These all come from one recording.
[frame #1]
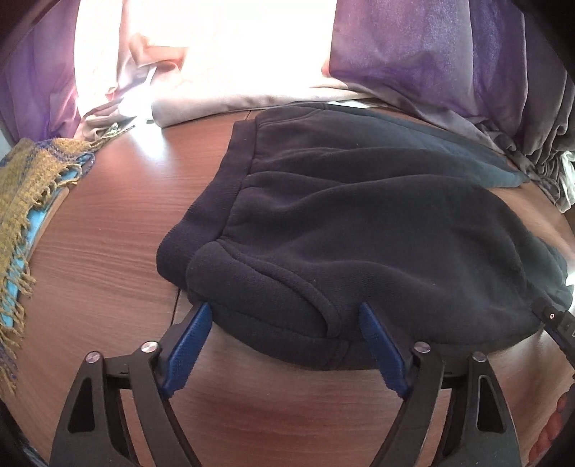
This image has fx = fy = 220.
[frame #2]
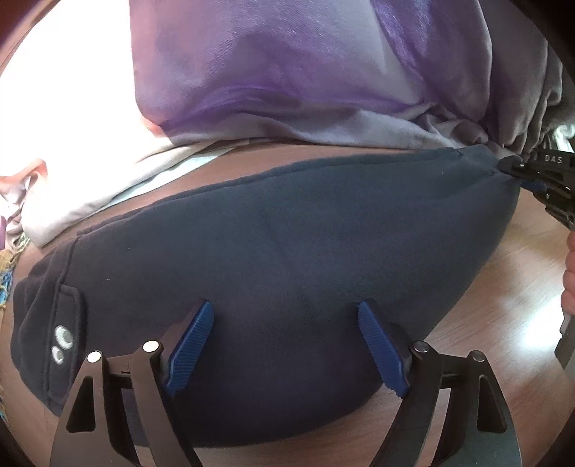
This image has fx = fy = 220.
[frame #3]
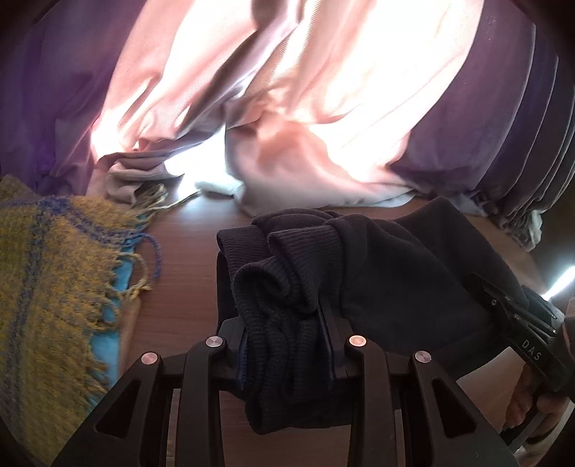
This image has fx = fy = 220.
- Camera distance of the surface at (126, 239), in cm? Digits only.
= 23.4
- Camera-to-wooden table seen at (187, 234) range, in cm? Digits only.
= 27.9
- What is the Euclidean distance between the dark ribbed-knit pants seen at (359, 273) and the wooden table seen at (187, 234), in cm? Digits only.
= 23.9
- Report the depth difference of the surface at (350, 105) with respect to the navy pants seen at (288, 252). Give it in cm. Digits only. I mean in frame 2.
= 9.4
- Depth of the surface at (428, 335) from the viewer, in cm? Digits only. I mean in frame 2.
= 11.8
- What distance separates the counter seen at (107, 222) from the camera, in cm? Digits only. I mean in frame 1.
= 17.7
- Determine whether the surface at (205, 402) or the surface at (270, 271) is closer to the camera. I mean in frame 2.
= surface at (205, 402)
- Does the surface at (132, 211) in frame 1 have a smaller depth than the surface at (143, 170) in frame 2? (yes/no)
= yes
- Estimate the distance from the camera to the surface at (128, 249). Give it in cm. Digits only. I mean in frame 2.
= 13.9
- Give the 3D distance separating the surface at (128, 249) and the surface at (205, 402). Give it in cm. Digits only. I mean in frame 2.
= 12.2
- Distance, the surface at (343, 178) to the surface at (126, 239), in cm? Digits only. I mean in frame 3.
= 34.8
